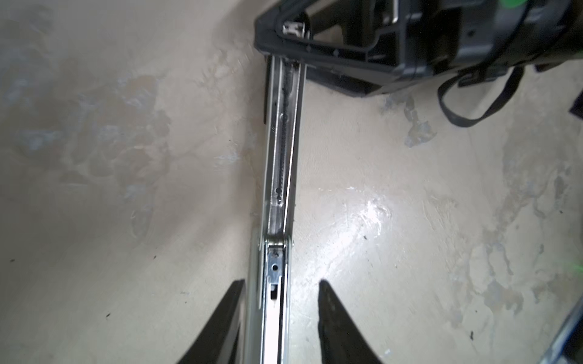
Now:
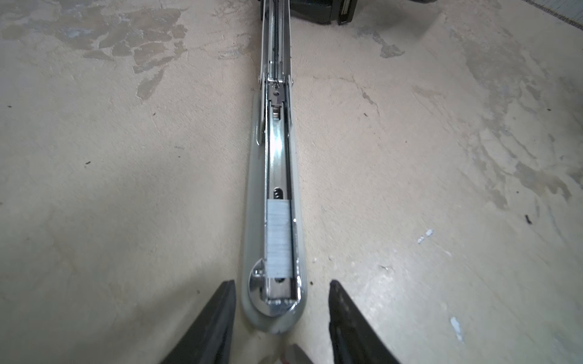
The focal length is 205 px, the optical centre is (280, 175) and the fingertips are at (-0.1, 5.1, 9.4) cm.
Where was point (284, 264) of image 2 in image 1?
out of view
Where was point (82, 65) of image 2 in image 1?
[63, 195]
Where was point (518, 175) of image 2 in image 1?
[485, 294]
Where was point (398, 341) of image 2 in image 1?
out of view
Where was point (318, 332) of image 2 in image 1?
out of view
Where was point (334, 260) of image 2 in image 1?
out of view
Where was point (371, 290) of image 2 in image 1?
out of view
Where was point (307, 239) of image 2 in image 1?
out of view
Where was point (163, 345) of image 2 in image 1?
out of view
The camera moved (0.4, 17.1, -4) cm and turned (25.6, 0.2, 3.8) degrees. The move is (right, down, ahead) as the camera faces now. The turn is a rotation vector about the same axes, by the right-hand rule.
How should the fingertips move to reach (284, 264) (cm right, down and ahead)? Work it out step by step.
Match in image 1: out of view, so can't triangulate
Depth by eye ≈ 9.7 cm
Right of the camera ≈ 0.2 cm
Down from the camera ≈ 3.9 cm
Offset = (right, down, depth) − fingertips = (0.2, 3.9, 9.7) − (-0.1, 5.1, 9.4) = (0.3, -1.2, 0.3) cm
Would the fingertips close on that exact spot? maybe
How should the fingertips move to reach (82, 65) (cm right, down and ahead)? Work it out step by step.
Match in image 1: (63, 195)
Lens distortion: small
With the camera's turn undone = (63, 195) rotated by (-25.6, -0.2, -3.8) degrees = (27, 318)
Shift in y = 318 − 65 = 253 px
Pixels from centre = 318 − 175 = 143 px
Depth = (focal length × move down − pixels from centre × move ahead) ÷ shift = (205 × 17.1 − 143 × (-4)) ÷ 253 = (3505.5 − (-572)) ÷ 253 = 4077.5 ÷ 253 = 16.1 cm
Right of the camera ≈ -15.6 cm
Down from the camera ≈ -8.2 cm
Offset = (right, down, depth) − fingertips = (-15.6, -8.2, 16.1) − (-0.1, 5.1, 9.4) = (-15.5, -13.3, 6.7) cm
Would the fingertips close on that exact spot? no
